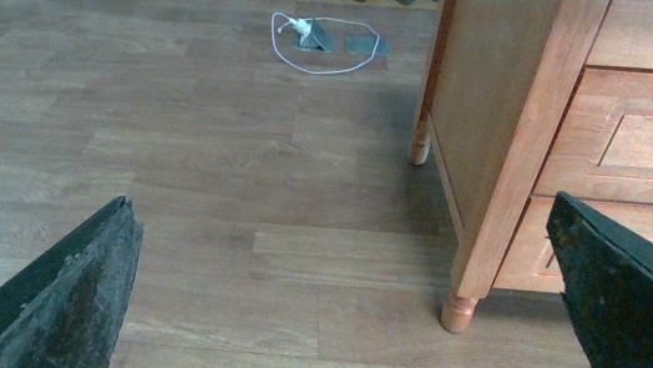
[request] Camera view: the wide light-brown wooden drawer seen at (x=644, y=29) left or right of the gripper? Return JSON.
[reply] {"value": "right"}
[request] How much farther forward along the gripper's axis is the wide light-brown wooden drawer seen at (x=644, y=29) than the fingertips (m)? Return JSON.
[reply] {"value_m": 0.302}
